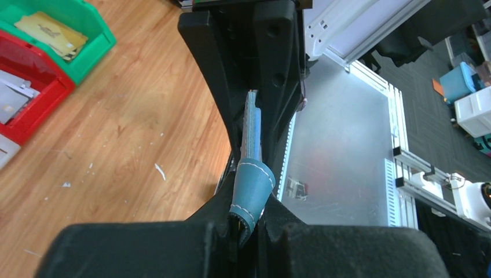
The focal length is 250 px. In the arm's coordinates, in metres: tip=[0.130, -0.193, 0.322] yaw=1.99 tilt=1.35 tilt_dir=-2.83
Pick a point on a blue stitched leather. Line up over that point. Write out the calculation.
Blue stitched leather: at (253, 187)
Going straight down, the gripper lands at: (166, 227)
Error right in the image: about -0.019 m (measured in the arm's xy plane; from this camera angle, the point appears right of the landing spot)
Error up in the image: about -0.022 m (measured in the arm's xy plane; from this camera angle, the point appears above the landing spot)
Image right, in the arm's axes = (cos(yaw), sin(yaw)) = (cos(1.99), sin(1.99)) = (-0.407, 0.913)
Image up, in the arm's axes = (-sin(yaw), cos(yaw)) = (-0.913, -0.407)
Move = error right * image right + error up * image up = -0.019 * (-0.407, 0.913) + (-0.022) * (-0.913, -0.407) = (0.028, -0.008) m
New position = tip + move = (0.130, -0.193) + (0.028, -0.008) = (0.158, -0.201) m
Distance to move = sqrt(0.028^2 + (-0.008)^2) = 0.029 m
Lined up to begin with (within 0.02 m)? 0.029 >= 0.02, so no
